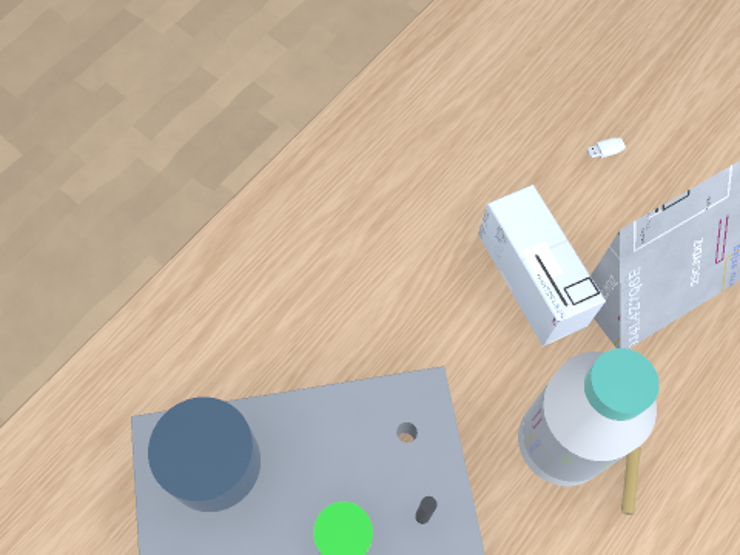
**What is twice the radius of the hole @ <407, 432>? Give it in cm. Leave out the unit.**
1.2

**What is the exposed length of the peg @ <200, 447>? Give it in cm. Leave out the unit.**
3.8

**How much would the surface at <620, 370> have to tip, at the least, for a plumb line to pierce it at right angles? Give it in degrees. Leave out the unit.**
0

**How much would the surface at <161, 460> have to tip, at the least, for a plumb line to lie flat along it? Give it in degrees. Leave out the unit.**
90

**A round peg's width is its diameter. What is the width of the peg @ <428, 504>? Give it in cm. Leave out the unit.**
0.8

